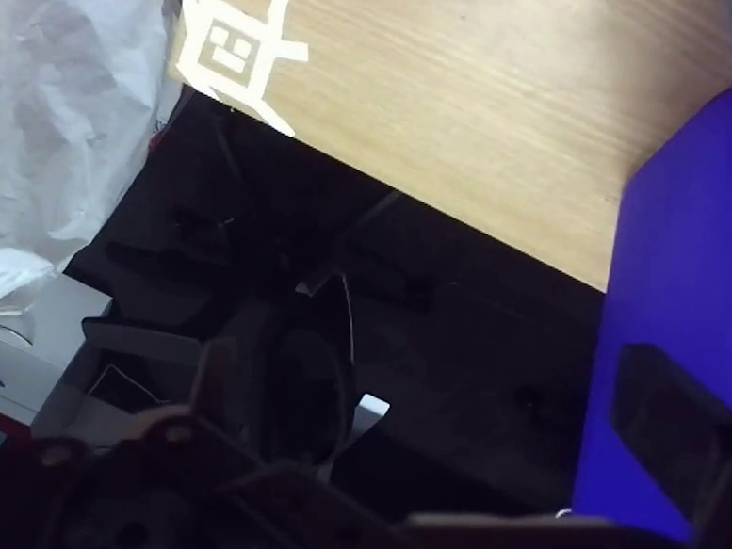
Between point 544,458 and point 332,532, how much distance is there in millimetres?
2042

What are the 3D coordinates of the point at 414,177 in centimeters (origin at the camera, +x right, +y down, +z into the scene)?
(3.7, -7.5, 54.3)

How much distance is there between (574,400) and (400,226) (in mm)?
657

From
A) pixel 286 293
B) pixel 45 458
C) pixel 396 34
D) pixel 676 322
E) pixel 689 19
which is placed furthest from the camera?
pixel 286 293

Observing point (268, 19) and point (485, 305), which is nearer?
point (268, 19)

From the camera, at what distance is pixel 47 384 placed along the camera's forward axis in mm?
1666

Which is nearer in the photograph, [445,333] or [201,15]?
[201,15]

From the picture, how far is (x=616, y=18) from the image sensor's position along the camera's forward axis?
42.1cm

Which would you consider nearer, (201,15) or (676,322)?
(676,322)

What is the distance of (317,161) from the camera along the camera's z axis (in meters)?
1.50

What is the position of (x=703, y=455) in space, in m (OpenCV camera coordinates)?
(0.062, 0.033, 0.133)

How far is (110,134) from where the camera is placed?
0.60 meters

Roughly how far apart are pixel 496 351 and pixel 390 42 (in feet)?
4.43

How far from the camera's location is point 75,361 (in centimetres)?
175.7

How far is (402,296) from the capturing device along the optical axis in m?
1.65

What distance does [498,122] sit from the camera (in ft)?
1.61

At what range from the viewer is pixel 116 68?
0.60 metres

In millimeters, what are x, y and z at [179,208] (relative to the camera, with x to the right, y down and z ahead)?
(-465, -164, 1689)

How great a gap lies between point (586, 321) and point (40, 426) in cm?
133.7

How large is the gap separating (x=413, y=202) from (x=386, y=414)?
2.726 ft

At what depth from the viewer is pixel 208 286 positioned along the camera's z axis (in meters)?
1.20

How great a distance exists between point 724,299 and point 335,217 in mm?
1173

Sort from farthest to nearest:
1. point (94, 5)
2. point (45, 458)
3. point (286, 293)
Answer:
1. point (286, 293)
2. point (94, 5)
3. point (45, 458)
